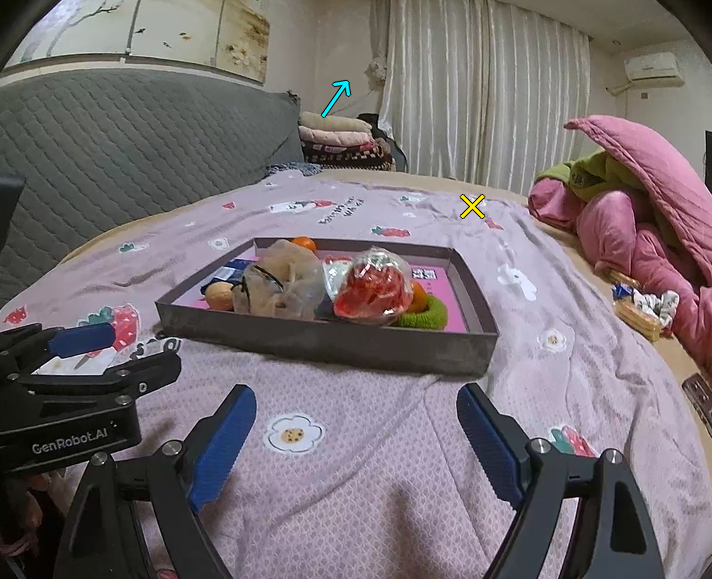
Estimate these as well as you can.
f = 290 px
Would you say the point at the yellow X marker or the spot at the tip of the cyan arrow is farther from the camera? spot at the tip of the cyan arrow
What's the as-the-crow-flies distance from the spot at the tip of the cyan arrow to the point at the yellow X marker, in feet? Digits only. 8.0
